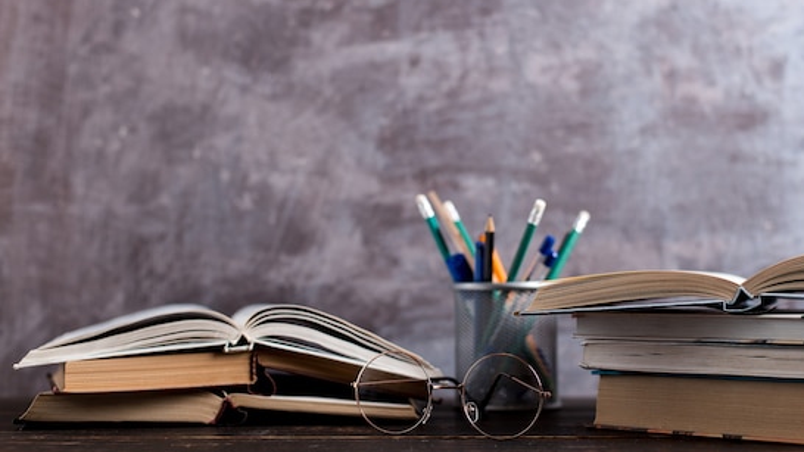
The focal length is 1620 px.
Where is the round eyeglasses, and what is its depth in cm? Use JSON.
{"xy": [480, 393], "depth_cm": 120.4}
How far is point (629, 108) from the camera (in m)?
1.376
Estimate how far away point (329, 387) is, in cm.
118.1
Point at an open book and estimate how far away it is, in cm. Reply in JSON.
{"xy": [208, 339], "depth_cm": 110.7}
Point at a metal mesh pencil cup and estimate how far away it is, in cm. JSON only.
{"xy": [505, 333], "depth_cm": 120.5}
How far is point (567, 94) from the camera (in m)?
1.376
